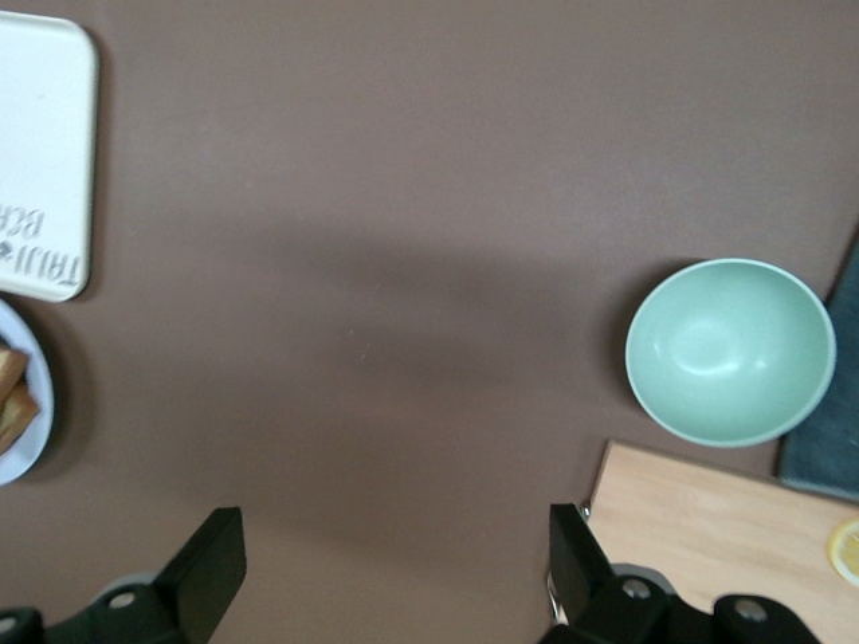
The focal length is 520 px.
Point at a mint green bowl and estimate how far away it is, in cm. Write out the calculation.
Pixel: (732, 338)
Edges: (730, 259), (730, 446)
Span in pixels = 446 - 259 = 187 px
Actual span ~ 13.3 cm
Distance from the camera = focal length * actual span / span in pixels = 520 * 13.3 / 187 = 37.0 cm
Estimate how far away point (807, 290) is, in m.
0.346
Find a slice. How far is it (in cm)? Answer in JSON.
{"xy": [19, 409], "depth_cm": 51.2}
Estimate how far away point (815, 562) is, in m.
0.405
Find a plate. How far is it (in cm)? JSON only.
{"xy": [16, 334], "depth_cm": 51.1}
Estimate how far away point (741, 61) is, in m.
0.374
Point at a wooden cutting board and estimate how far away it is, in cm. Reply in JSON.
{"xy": [722, 533], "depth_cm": 41.7}
